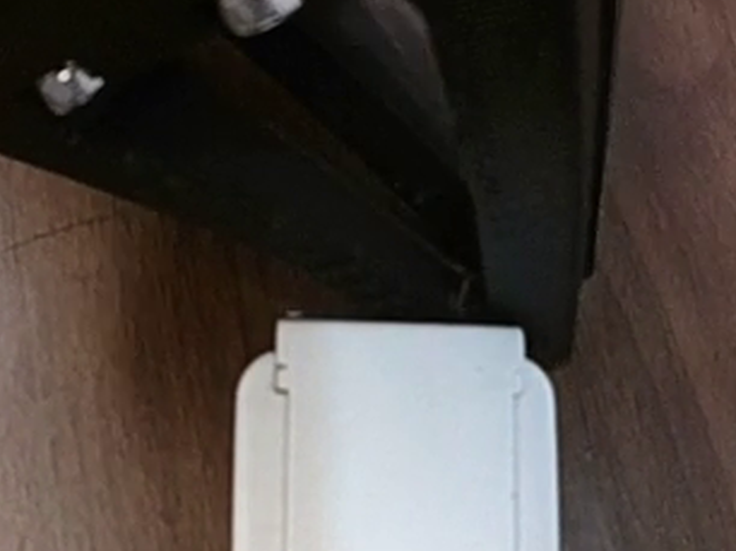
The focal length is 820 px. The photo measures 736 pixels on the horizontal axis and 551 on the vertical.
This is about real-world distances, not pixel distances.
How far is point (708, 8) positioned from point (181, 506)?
0.406 ft

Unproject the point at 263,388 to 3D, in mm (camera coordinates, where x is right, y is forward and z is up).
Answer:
(-11, 85, -12)

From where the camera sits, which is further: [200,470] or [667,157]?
[667,157]

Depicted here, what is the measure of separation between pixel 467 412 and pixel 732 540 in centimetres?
5.2

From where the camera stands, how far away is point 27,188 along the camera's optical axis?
4.40 inches

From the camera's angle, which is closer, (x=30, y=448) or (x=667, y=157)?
(x=30, y=448)

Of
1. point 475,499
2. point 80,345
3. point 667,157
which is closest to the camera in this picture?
point 475,499

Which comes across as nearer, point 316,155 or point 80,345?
point 316,155

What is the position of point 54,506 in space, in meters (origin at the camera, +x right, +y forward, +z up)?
(-0.041, 0.098, -0.029)

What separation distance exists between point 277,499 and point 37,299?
0.049 metres

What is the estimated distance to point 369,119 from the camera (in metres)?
0.100

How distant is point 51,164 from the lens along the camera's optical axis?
0.244ft

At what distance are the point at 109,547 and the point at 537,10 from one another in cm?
8.2

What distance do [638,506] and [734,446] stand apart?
0.019 m

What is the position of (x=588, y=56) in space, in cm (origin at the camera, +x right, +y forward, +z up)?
(1.5, 5.5, 1.6)

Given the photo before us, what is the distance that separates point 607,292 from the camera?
4.56 inches

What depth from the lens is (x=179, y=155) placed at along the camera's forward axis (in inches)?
2.98

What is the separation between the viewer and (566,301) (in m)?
0.089

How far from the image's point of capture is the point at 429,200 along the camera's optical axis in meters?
0.104

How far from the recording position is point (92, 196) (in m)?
0.112

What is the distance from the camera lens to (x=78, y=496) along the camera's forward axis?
9.8 cm

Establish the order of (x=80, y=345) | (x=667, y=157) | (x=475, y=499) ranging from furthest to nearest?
(x=667, y=157) → (x=80, y=345) → (x=475, y=499)
